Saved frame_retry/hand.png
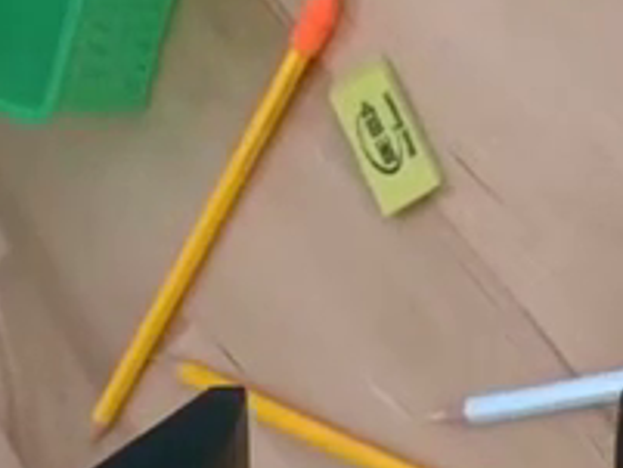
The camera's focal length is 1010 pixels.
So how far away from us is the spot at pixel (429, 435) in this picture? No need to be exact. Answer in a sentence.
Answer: Seen from the camera, the spot at pixel (429, 435) lies at a depth of 296 millimeters.
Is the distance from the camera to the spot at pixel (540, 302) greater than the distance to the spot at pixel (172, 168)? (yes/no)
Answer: No.
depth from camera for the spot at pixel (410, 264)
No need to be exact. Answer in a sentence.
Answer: The spot at pixel (410, 264) is at a depth of 305 millimeters.
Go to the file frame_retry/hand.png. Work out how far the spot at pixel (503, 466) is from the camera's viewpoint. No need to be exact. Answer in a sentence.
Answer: The camera's distance to the spot at pixel (503, 466) comes out to 283 millimeters.
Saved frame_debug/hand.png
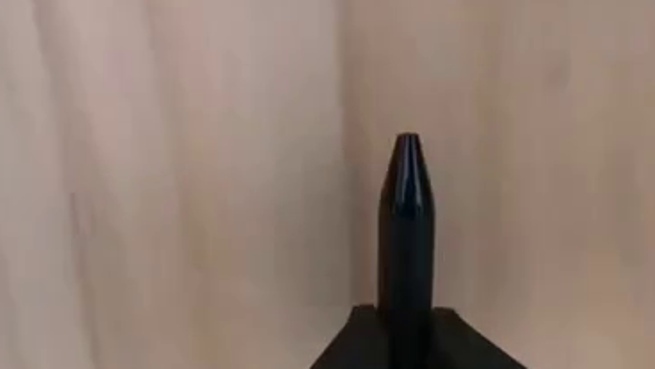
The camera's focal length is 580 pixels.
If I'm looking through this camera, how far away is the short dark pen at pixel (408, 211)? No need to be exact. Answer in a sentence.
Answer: In camera coordinates, the short dark pen at pixel (408, 211) has a depth of 96 millimeters.
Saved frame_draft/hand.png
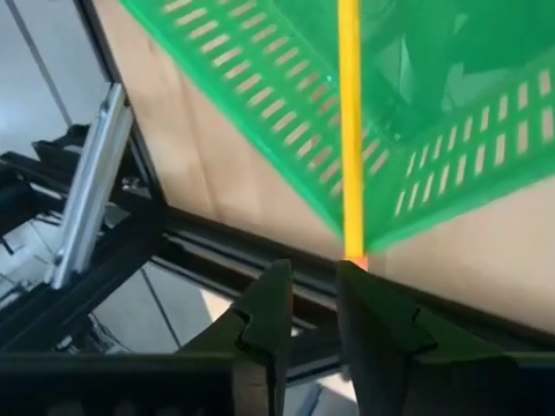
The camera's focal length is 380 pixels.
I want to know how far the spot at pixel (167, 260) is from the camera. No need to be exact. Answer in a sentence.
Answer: Relative to the camera, the spot at pixel (167, 260) sits at a depth of 332 millimeters.
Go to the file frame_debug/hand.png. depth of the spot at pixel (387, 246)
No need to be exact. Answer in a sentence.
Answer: The scene depth at the spot at pixel (387, 246) is 99 millimeters.
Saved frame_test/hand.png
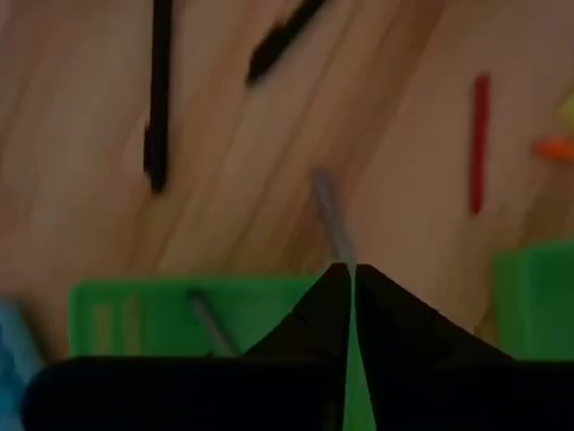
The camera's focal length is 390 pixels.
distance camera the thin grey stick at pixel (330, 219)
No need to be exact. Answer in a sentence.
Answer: From the lens, the thin grey stick at pixel (330, 219) is about 244 millimeters away.
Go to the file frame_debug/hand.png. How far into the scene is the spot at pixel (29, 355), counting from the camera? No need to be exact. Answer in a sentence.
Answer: Measured from the camera, the spot at pixel (29, 355) is 126 millimeters away.
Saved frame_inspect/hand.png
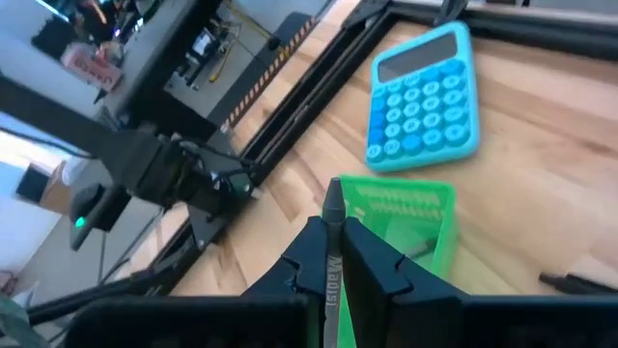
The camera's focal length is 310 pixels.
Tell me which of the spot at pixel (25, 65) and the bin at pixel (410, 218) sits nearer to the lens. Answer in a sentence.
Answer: In this photo, of the spot at pixel (25, 65) and the bin at pixel (410, 218), the one closer to the camera is the bin at pixel (410, 218).
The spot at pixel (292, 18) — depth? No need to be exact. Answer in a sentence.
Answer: Measured from the camera, the spot at pixel (292, 18) is 2581 millimeters away.
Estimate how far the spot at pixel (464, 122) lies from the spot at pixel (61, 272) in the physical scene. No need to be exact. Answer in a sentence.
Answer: distance from the spot at pixel (61, 272) to the spot at pixel (464, 122) is roughly 4229 millimeters
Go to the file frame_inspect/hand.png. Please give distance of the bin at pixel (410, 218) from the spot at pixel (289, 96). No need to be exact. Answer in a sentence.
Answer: A string stretched from the bin at pixel (410, 218) to the spot at pixel (289, 96) would measure 290 millimeters.
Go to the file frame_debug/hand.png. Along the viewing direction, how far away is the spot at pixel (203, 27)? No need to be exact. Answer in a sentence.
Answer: The spot at pixel (203, 27) has a depth from the camera of 117 millimeters.
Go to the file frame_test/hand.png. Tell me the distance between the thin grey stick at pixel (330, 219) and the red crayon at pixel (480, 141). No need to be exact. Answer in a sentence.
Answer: Going straight from the thin grey stick at pixel (330, 219) to the red crayon at pixel (480, 141) covers 107 millimeters.
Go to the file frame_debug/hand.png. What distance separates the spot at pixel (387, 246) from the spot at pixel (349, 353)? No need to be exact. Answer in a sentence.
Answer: Measured point to point, the spot at pixel (387, 246) and the spot at pixel (349, 353) are 23 millimeters apart.
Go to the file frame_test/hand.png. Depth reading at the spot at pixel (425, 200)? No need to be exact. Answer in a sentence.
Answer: The scene depth at the spot at pixel (425, 200) is 241 millimeters.
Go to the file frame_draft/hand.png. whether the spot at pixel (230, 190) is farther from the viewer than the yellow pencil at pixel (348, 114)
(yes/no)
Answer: Yes.
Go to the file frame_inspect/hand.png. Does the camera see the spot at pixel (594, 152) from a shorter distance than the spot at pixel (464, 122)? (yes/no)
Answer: Yes.
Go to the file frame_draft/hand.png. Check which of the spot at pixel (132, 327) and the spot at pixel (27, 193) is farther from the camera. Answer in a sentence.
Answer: Between the spot at pixel (27, 193) and the spot at pixel (132, 327), the one that lies farther from the camera is the spot at pixel (132, 327).
